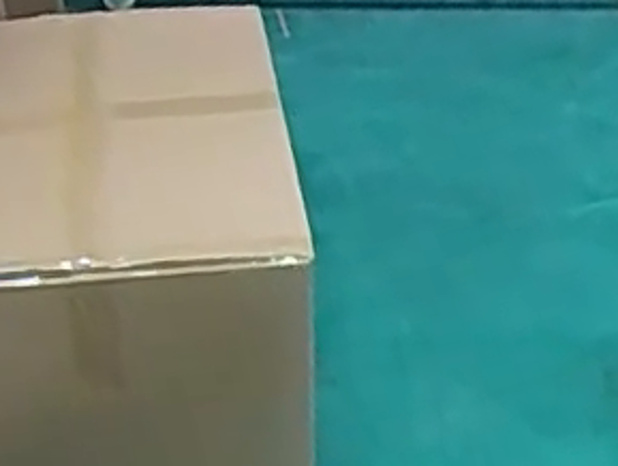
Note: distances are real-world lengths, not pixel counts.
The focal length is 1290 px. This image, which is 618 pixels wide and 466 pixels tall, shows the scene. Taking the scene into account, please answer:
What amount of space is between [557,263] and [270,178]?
640 mm

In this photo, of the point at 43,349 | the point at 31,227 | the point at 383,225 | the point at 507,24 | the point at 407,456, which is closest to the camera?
the point at 43,349

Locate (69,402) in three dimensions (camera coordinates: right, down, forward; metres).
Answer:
(-0.216, 0.154, 1.146)

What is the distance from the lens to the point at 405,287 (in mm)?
1805

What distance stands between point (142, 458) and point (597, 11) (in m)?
1.686

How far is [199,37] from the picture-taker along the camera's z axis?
1531 mm

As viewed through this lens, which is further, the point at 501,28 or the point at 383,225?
the point at 501,28

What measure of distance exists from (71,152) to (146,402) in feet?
0.976

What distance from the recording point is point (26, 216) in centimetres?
129.3

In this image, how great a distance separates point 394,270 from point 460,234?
0.473 ft

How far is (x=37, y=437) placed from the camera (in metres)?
1.154

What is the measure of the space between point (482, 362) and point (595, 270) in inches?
10.09

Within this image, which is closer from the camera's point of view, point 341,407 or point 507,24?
point 341,407

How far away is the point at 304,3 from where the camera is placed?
2.529m

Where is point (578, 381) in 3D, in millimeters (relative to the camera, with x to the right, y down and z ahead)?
(320, 178, 1562)

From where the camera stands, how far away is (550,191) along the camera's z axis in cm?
195.5

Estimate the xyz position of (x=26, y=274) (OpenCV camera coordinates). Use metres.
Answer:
(-0.248, 0.036, 1.115)

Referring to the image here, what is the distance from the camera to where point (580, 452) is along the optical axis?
58.01 inches

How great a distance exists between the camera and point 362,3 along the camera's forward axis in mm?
2546

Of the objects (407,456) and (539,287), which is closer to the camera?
(407,456)

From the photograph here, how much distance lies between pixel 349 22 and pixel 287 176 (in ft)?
4.351

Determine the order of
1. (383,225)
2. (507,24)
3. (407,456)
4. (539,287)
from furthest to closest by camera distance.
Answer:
1. (507,24)
2. (383,225)
3. (539,287)
4. (407,456)

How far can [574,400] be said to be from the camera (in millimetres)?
1536
